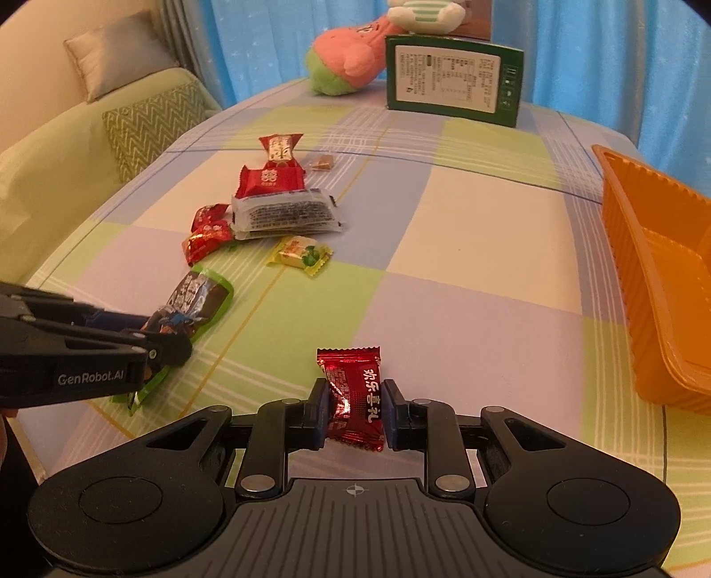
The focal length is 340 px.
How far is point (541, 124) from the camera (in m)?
0.43
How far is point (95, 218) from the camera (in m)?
0.34
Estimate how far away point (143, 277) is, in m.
0.25
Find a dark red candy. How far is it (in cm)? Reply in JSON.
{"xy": [355, 395], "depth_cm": 14.2}
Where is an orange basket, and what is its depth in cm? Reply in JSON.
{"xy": [640, 266], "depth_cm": 15.0}
